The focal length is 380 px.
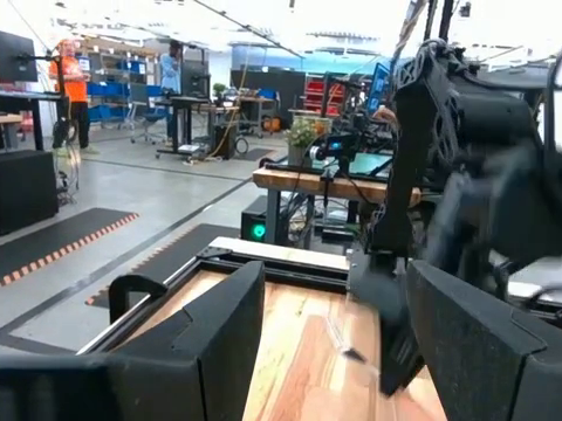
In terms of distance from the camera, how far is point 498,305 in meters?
0.073

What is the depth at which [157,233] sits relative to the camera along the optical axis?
3.116 metres

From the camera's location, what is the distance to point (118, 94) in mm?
5793

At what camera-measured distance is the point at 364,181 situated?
169.3cm

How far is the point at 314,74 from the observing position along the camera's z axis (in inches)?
206.55

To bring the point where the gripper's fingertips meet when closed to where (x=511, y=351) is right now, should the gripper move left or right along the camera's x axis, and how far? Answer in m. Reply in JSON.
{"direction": "right", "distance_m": 0.020}

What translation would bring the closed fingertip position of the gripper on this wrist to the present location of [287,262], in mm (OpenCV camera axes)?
(-2, 93, 715)

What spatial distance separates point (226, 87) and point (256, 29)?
90.4cm

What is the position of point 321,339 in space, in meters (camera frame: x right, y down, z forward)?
(0.064, 0.205, 0.594)

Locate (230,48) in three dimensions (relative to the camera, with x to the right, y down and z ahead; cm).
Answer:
(-72.6, -233.8, 552.5)

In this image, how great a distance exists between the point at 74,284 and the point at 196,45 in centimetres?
425.2

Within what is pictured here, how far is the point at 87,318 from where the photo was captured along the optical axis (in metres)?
1.989

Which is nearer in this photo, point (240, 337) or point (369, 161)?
point (240, 337)

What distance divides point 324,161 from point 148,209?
2336 mm

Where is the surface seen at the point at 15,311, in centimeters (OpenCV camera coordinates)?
(-136.3, 52.3, 202.3)

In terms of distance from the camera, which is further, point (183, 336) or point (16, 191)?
point (16, 191)

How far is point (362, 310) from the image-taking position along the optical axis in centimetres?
67.6

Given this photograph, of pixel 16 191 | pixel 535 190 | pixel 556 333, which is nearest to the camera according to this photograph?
pixel 556 333

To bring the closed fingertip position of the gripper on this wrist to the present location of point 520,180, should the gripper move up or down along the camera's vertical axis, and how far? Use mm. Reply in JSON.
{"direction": "up", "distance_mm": 40}

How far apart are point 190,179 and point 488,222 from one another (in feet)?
15.619

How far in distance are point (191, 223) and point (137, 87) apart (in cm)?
331.8

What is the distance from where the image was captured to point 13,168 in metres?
2.914

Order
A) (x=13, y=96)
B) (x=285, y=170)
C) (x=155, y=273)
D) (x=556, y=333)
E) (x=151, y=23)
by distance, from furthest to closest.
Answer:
(x=151, y=23)
(x=13, y=96)
(x=155, y=273)
(x=285, y=170)
(x=556, y=333)

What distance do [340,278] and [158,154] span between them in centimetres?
562.0

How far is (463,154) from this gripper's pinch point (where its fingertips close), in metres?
0.240

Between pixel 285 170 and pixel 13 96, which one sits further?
pixel 13 96

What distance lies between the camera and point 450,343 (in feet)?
0.258
